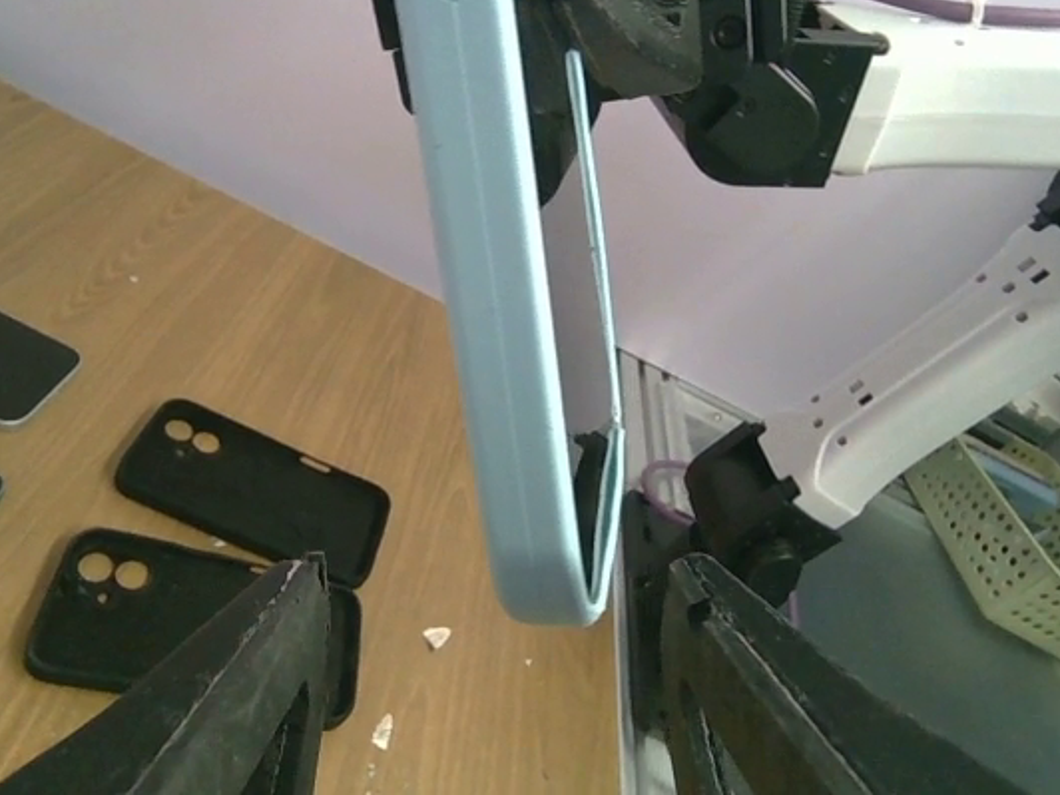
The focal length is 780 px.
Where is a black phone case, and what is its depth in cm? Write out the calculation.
Position in the image: (254, 491)
Edge pixels: (136, 439), (377, 546)
Apparent size = √((377 - 136)² + (546 - 439)²) = 264 px
Actual size ≈ 15.1 cm
Distance = focal length × actual size / apparent size = 780 × 15.1 / 264 = 44.6 cm
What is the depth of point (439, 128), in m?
0.081
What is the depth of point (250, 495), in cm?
45.0
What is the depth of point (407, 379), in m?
0.609
